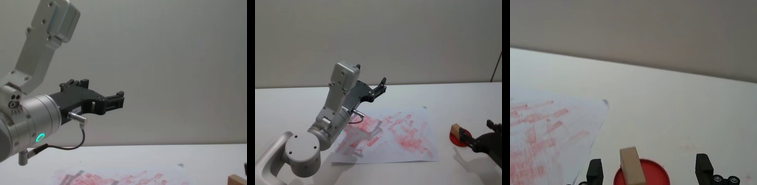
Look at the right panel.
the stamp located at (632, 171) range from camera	22.3 centimetres.
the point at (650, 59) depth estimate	44.8 centimetres.
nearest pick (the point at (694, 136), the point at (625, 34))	The point at (694, 136).
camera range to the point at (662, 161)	27.6 centimetres.
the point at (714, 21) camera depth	37.9 centimetres.
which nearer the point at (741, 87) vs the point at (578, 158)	The point at (578, 158).
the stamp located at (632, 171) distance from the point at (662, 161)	6.6 centimetres.
